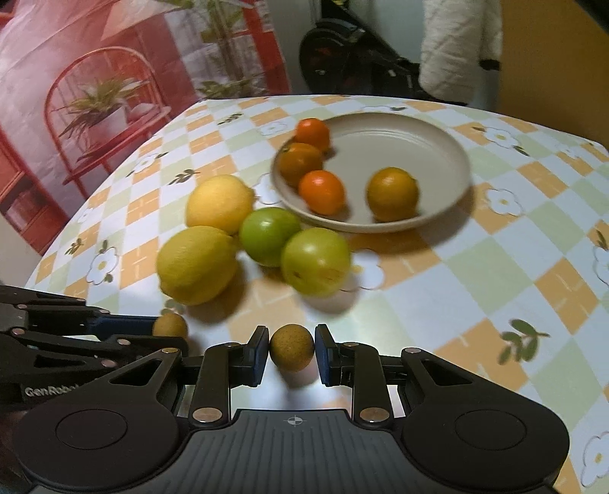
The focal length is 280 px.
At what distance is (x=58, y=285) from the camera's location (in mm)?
300

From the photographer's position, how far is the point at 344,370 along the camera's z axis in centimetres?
9.9

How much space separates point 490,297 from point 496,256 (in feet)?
0.131

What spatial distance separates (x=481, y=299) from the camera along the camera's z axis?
0.550ft

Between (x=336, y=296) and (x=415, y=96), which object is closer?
(x=336, y=296)

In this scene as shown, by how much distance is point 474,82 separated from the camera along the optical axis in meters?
0.528

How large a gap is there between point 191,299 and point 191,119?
48.5cm

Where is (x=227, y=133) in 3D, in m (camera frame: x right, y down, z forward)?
(-0.105, -0.214, 0.415)

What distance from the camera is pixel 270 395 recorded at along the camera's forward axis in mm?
168

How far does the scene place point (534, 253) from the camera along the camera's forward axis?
17.3 cm

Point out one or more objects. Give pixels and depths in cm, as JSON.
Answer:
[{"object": "plate", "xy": [437, 171], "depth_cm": 24.2}]

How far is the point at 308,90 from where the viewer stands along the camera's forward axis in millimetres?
1360

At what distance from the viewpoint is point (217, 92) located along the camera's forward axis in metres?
0.901

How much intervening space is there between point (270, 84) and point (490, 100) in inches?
36.02

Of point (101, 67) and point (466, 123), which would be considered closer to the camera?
point (466, 123)

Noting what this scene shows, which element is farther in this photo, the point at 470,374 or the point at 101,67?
the point at 101,67

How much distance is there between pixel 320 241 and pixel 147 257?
200mm

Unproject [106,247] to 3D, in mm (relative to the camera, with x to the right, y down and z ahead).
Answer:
(-244, -24, 314)
